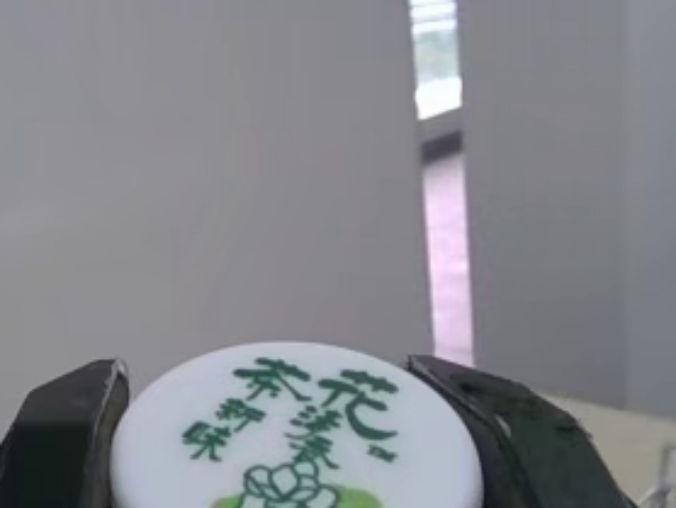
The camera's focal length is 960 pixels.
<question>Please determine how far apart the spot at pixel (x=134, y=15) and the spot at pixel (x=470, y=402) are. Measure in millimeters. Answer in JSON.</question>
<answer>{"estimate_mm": 779}</answer>
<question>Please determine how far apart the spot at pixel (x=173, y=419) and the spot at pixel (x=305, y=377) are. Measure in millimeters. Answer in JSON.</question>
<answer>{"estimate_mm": 13}</answer>
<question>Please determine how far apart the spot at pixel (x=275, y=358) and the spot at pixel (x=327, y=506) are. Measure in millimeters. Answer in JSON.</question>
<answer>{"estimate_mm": 20}</answer>
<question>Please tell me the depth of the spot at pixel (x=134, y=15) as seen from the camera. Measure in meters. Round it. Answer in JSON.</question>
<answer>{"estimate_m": 0.81}</answer>
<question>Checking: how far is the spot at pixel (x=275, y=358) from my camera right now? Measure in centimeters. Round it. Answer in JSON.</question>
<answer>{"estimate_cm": 9}</answer>
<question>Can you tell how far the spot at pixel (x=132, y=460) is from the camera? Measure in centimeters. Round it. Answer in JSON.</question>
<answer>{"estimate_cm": 8}</answer>
